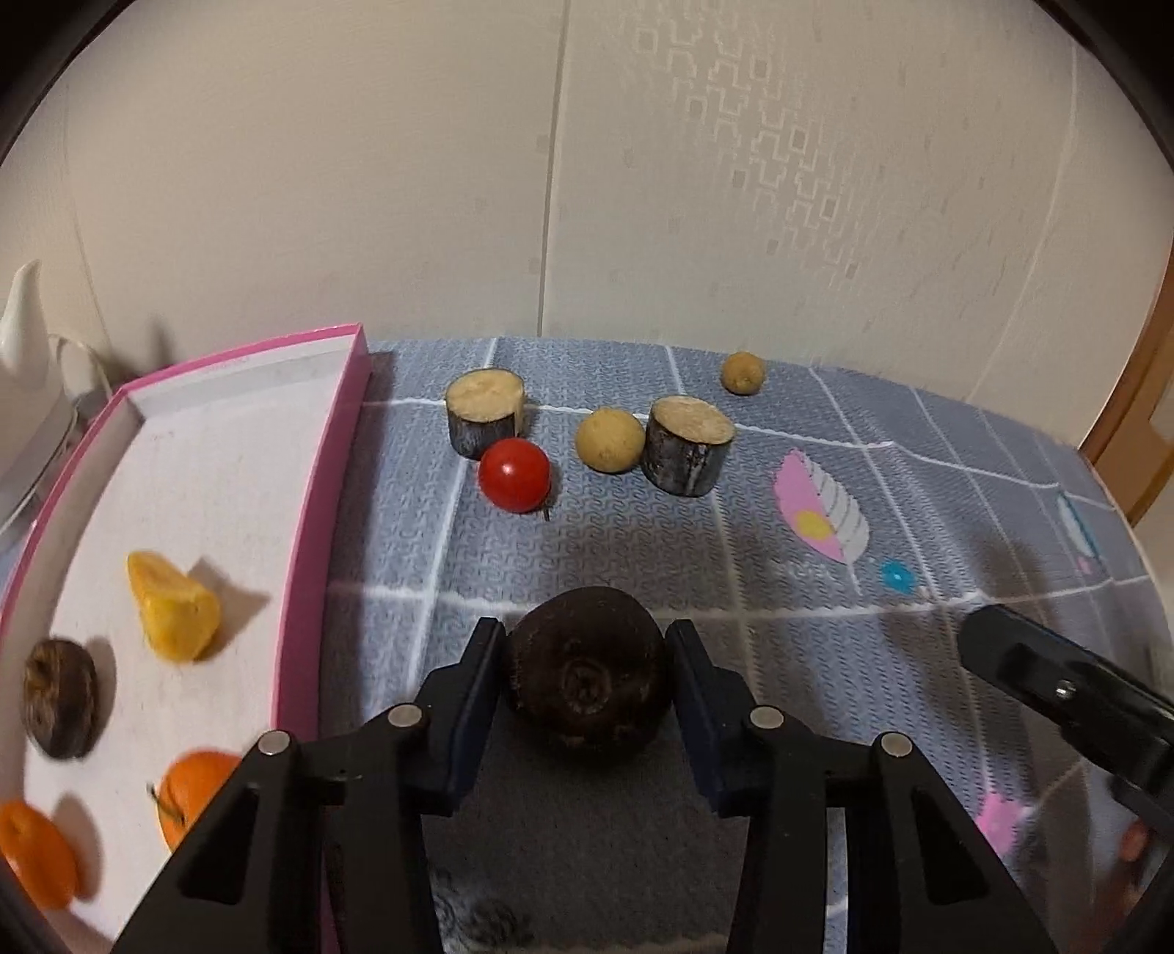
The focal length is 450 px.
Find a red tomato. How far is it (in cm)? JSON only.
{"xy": [515, 468], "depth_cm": 15.3}
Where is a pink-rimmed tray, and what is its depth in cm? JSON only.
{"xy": [213, 461], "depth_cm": 16.8}
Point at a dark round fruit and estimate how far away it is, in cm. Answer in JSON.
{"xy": [588, 677], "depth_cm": 10.1}
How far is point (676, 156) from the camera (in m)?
0.185
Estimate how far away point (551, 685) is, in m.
0.100
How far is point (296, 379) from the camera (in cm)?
20.6
